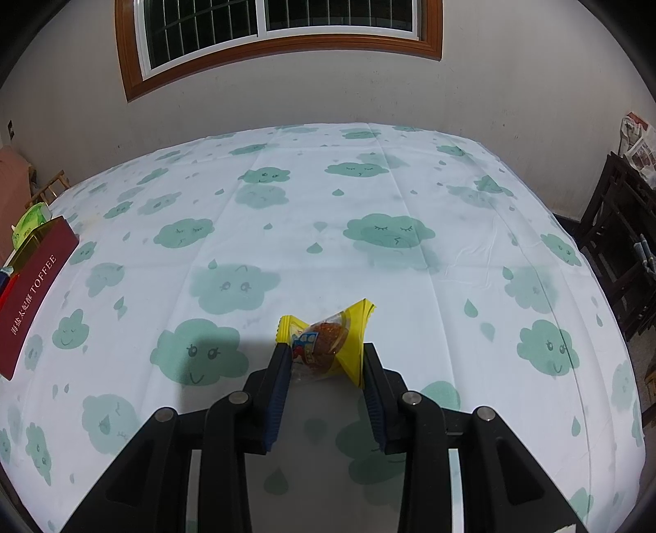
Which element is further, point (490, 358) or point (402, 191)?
point (402, 191)

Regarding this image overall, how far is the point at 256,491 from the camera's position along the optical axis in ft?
0.273

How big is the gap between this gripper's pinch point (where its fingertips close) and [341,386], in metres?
0.020

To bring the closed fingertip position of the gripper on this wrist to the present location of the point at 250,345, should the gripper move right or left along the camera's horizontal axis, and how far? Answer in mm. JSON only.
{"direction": "left", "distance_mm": 42}

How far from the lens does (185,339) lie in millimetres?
138

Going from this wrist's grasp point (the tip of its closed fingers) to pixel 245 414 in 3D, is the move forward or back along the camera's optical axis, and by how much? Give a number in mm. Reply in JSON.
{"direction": "back", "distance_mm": 61}

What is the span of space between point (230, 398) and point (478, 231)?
227 mm

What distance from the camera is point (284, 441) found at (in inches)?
3.96

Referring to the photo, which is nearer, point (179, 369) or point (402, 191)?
point (179, 369)

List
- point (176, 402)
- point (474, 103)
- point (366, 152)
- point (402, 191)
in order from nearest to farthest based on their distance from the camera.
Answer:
point (176, 402), point (402, 191), point (366, 152), point (474, 103)

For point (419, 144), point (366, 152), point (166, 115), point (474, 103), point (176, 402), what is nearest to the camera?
point (176, 402)

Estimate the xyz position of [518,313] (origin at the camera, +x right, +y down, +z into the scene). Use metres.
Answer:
(0.137, 0.021, 0.137)

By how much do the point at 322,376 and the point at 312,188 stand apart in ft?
0.630

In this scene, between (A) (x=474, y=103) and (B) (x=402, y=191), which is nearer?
(B) (x=402, y=191)

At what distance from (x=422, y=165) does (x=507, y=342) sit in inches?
9.85

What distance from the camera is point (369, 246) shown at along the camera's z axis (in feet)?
0.603

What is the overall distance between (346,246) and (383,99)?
104.5cm

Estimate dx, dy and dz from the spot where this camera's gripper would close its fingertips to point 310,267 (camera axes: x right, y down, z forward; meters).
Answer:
(-0.010, -0.048, 0.043)

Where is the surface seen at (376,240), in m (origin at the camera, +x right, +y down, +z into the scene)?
(0.041, -0.033, 0.187)

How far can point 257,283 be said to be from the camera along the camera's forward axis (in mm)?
165

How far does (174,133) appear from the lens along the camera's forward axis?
95.7cm

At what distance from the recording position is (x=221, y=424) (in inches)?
2.39

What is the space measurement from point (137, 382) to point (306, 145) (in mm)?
362

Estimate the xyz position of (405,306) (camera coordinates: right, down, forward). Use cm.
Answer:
(5.1, 1.4, 14.8)

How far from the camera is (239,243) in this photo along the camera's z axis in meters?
0.193

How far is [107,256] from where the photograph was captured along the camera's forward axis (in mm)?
201

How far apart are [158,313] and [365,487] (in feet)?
0.547
